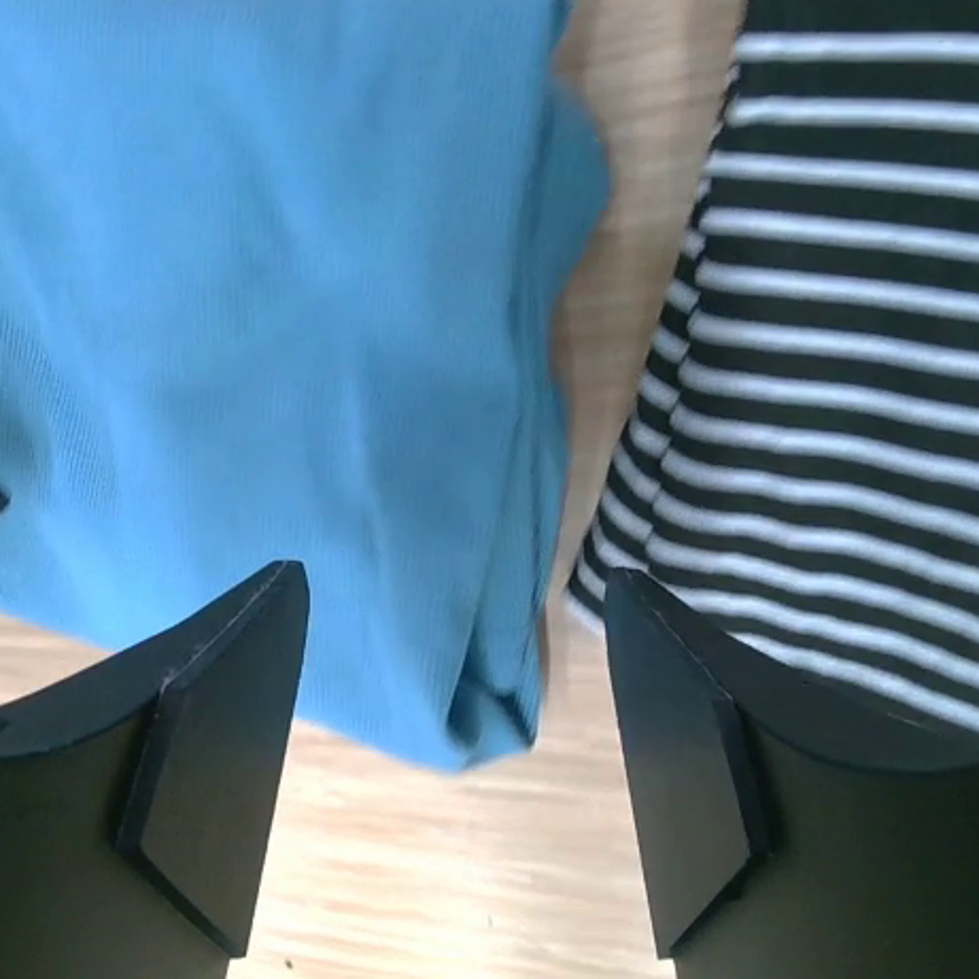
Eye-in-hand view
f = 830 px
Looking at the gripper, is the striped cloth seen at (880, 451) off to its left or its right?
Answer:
right
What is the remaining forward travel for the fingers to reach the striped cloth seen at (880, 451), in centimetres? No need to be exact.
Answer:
2
